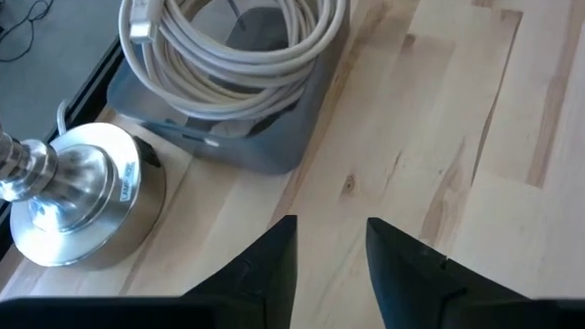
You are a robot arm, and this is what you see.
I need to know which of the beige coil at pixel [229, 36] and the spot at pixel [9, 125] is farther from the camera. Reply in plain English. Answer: Probably the spot at pixel [9, 125].
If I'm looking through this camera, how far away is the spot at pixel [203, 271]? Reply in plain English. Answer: The camera is 10.2 inches from the spot at pixel [203, 271].
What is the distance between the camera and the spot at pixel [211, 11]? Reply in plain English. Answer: Maybe 14.9 inches.
